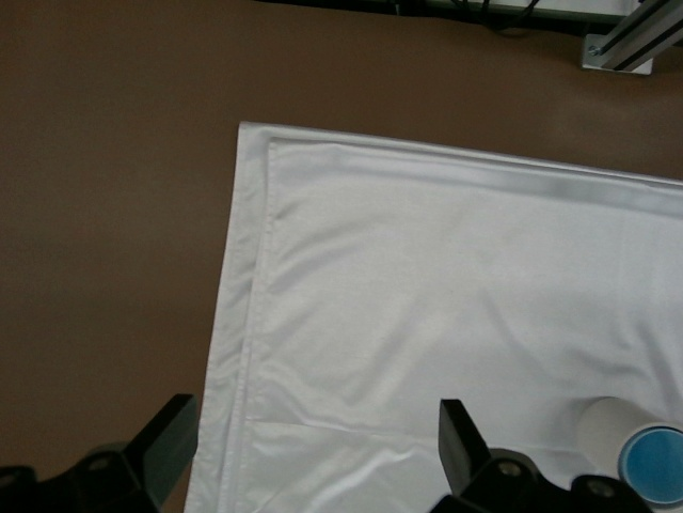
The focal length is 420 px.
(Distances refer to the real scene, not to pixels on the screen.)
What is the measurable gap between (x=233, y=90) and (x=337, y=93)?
13.2 centimetres

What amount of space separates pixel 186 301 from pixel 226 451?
7.74 inches

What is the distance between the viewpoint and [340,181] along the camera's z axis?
51.1 centimetres

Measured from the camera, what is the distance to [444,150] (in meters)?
0.504

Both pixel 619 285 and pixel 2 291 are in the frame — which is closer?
pixel 619 285

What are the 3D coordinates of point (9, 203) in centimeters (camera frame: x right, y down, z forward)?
(-43.8, -7.5, 53.5)

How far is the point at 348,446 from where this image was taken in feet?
1.691

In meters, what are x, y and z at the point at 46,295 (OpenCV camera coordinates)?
(-0.389, 0.045, 0.534)

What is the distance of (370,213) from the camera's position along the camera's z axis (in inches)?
20.09

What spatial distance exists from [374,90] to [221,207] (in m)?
0.240

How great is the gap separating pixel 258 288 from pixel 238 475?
240 mm

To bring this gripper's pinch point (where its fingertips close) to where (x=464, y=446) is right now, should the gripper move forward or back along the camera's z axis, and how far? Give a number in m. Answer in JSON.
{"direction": "back", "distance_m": 0.047}

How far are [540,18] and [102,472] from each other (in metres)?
0.605

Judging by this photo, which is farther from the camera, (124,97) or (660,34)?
(124,97)

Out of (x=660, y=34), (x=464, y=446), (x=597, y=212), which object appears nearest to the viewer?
(x=464, y=446)

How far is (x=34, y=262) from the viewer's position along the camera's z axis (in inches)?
21.05

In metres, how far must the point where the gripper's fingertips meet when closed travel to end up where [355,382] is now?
0.361

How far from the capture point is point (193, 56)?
1.709ft

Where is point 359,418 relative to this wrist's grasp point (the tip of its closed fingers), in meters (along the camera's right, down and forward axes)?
(0.028, 0.133, 0.350)

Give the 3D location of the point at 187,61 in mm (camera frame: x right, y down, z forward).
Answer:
(-200, -253, 522)

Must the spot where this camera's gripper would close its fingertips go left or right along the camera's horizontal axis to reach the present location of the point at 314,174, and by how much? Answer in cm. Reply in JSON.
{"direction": "left", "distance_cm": 2.7}

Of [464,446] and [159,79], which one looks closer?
[464,446]

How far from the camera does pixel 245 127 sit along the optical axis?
20.34 inches

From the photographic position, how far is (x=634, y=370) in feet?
1.631

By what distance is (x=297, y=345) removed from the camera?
1.694 ft

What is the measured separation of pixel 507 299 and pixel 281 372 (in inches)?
11.55

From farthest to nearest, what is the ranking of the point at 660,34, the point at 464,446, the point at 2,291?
the point at 2,291 → the point at 660,34 → the point at 464,446
